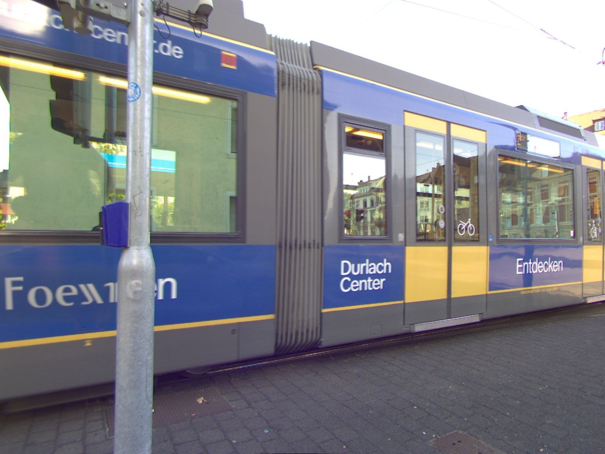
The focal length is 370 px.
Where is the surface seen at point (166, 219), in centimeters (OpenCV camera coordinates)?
(-112, -6, 305)

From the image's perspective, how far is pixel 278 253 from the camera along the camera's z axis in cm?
347

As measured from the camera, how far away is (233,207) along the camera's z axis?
323 cm

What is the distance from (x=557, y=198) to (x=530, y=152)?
1.17 metres

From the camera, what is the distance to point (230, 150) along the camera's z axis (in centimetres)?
318

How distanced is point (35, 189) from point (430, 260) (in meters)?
3.90

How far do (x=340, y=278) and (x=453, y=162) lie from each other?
229 centimetres

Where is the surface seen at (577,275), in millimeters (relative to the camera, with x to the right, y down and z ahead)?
(4676, 804, 6378)

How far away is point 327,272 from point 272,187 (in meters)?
0.96

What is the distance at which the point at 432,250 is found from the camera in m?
4.47

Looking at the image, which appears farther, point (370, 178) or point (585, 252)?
point (585, 252)

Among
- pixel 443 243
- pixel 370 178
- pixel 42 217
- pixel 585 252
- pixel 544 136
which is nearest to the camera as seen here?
pixel 42 217

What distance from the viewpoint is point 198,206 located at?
3.01 meters

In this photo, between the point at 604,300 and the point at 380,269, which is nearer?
the point at 380,269

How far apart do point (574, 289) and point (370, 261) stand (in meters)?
4.56

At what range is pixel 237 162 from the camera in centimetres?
326

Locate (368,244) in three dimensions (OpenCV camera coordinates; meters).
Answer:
(0.69, 0.18, 3.89)

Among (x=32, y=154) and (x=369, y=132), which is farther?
(x=369, y=132)

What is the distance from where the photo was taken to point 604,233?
23.2 ft

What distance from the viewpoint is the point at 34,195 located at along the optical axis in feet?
7.96

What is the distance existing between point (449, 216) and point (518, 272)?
1.64 metres

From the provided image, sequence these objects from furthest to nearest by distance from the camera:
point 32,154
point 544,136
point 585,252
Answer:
point 585,252 > point 544,136 > point 32,154

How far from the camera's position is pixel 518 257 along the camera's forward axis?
543cm
